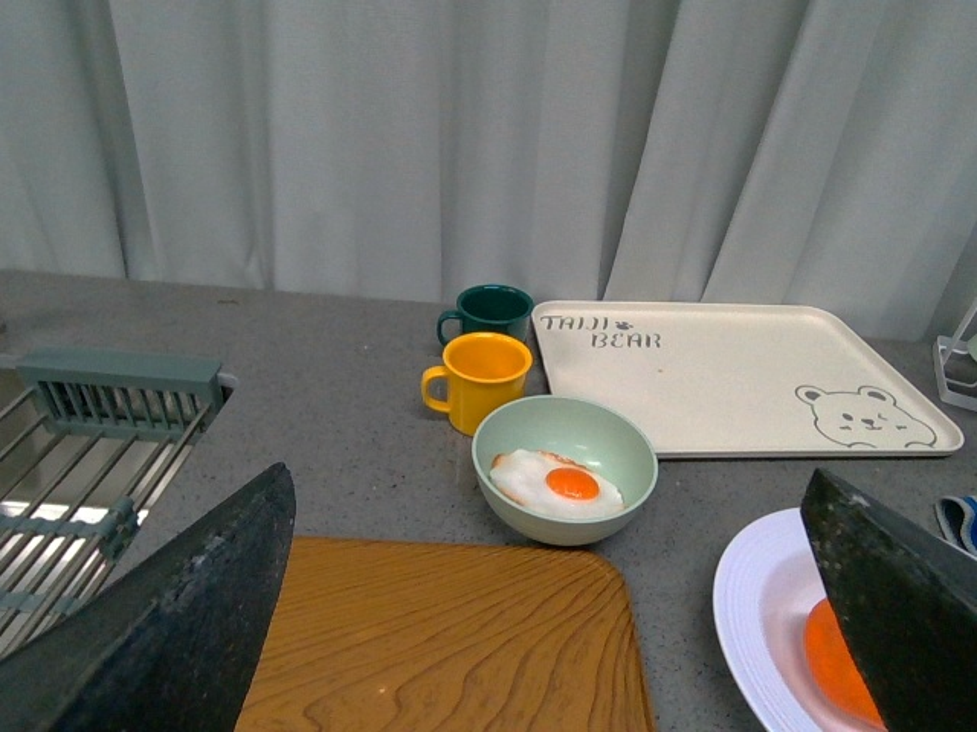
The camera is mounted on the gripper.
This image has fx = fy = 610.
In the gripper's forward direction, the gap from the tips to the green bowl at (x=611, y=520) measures 8.7 inches.
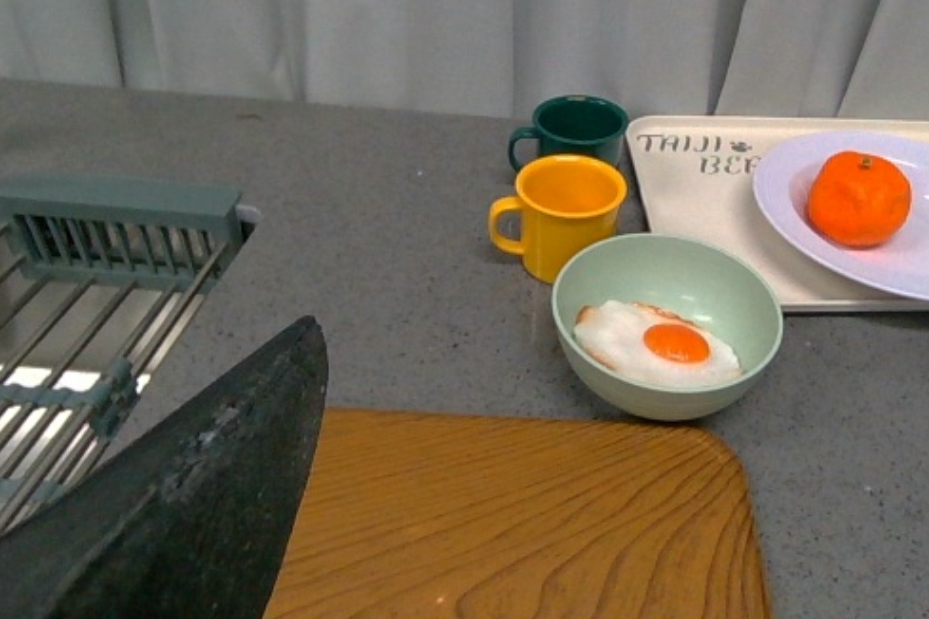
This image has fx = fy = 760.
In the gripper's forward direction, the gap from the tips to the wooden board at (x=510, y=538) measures 6.3 inches.
